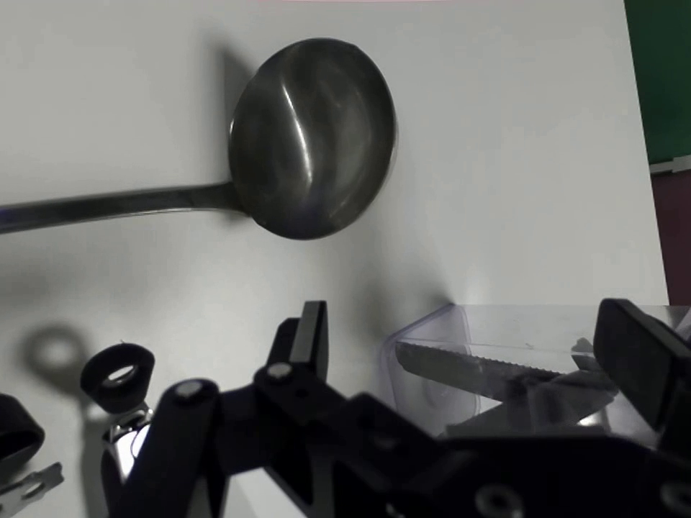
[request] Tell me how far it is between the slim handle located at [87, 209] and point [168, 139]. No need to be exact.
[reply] about 5 cm
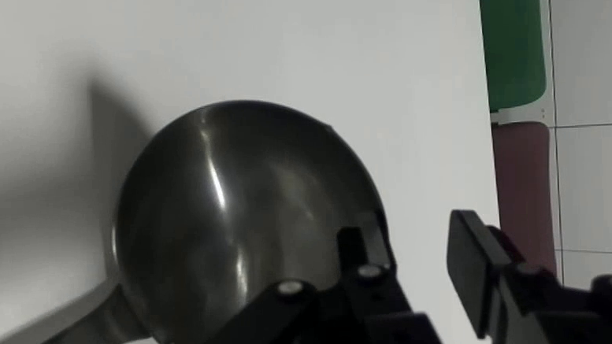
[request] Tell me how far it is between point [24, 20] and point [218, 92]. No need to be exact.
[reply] about 9 cm
